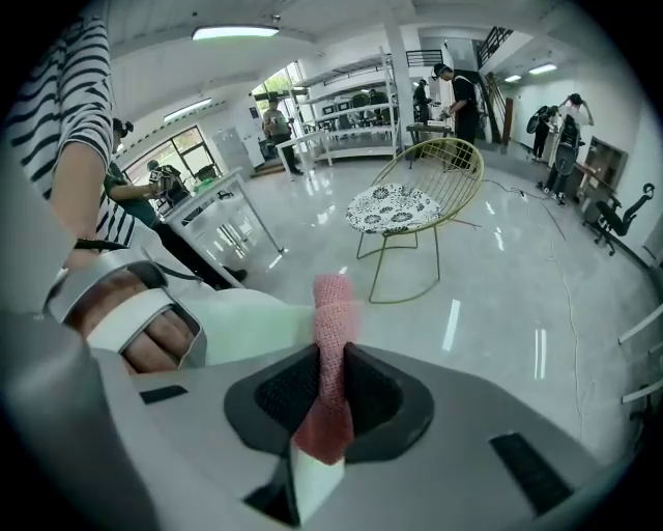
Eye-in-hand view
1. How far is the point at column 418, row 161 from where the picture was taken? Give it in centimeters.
I'd estimate 217.6 centimeters.
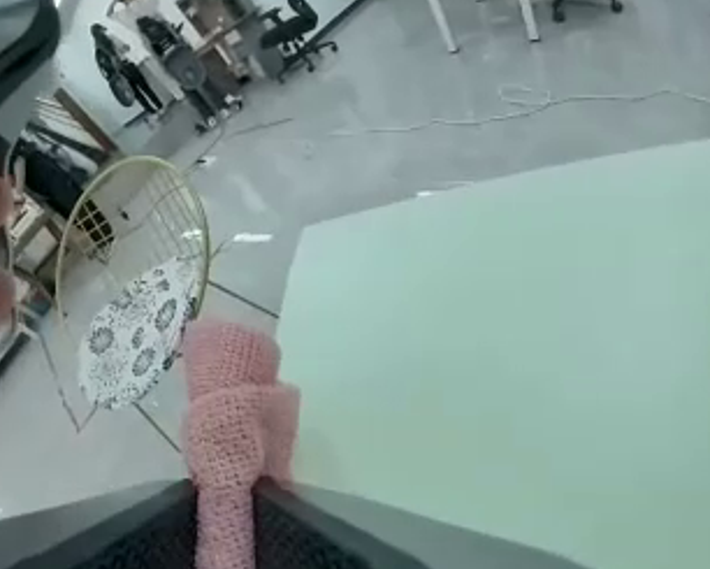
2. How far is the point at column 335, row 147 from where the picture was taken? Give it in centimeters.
I'd estimate 183.8 centimeters.
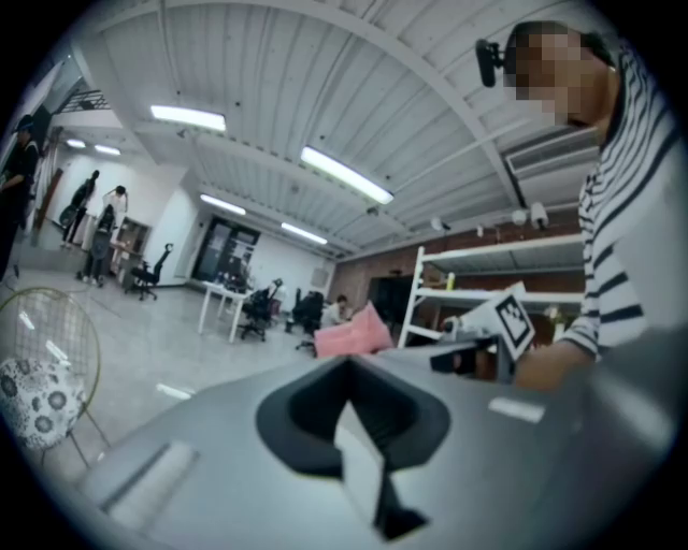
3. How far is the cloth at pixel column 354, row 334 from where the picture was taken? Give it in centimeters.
I'd estimate 16.5 centimeters.
